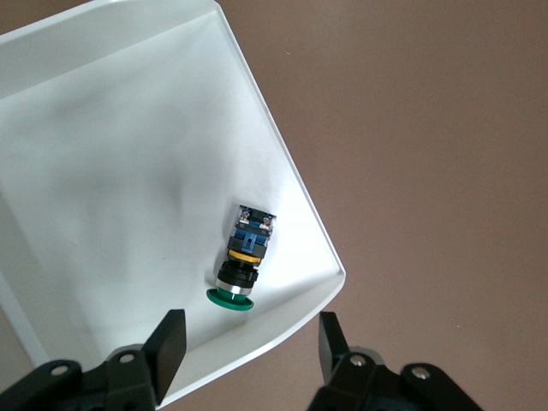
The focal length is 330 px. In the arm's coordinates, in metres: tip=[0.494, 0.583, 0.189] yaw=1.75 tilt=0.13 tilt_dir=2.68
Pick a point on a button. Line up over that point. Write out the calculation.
Button: at (244, 257)
Going straight down, the gripper lands at: (251, 279)
Offset right in the image ≈ -0.005 m
Offset up in the image ≈ 0.018 m
Image right, in the arm's axes = (cos(yaw), sin(yaw)) = (cos(1.75), sin(1.75)) = (-0.178, 0.984)
Image up, in the arm's axes = (-sin(yaw), cos(yaw)) = (-0.984, -0.178)
Move = offset right × image right + offset up × image up = -0.005 × (-0.178, 0.984) + 0.018 × (-0.984, -0.178) = (-0.017, -0.008) m
New position = tip + move = (0.494, 0.583) + (-0.017, -0.008) = (0.477, 0.575) m
Length of the move = √((-0.017)² + (-0.008)²) = 0.019 m
Lined up before moving (within 0.02 m)? 0.019 < 0.02, so yes
